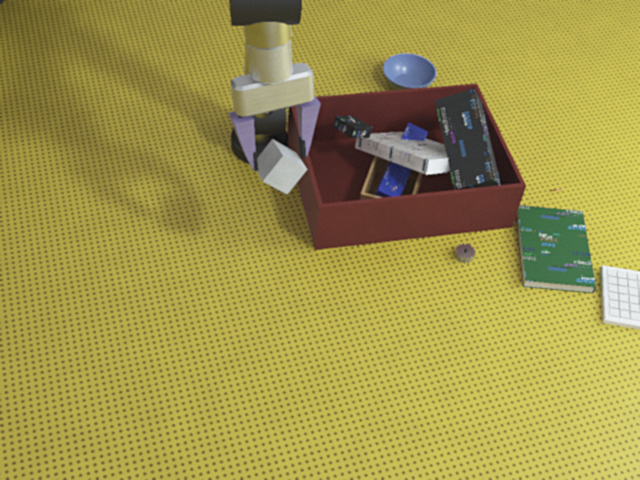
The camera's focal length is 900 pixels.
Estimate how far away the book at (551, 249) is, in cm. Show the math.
Real size ≈ 13.8 cm
Endpoints: (520, 253), (588, 246)
Size in pixels = √((588 − 520)² + (253 − 246)²) = 68 px
Distance from the camera = focal length × real size ÷ size in pixels = 900 × 13.8 ÷ 68 = 182.6 cm
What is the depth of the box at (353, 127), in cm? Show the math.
Real size ≈ 8.0 cm
Endpoints: (335, 117), (369, 137)
Size in pixels = √((369 − 335)² + (137 − 117)²) = 39 px
Distance from the camera = focal length × real size ÷ size in pixels = 900 × 8.0 ÷ 39 = 184.6 cm
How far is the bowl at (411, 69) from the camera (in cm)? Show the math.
Real size ≈ 11.5 cm
Endpoints: (384, 72), (435, 68)
Size in pixels = √((435 − 384)² + (72 − 68)²) = 51 px
Distance from the camera = focal length × real size ÷ size in pixels = 900 × 11.5 ÷ 51 = 202.9 cm
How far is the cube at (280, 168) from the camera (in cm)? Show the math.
Real size ≈ 7.5 cm
Endpoints: (261, 153), (297, 181)
Size in pixels = √((297 − 261)² + (181 − 153)²) = 46 px
Distance from the camera = focal length × real size ÷ size in pixels = 900 × 7.5 ÷ 46 = 146.7 cm
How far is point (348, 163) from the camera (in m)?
1.876
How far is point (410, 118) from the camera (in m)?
1.918
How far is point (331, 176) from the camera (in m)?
1.848
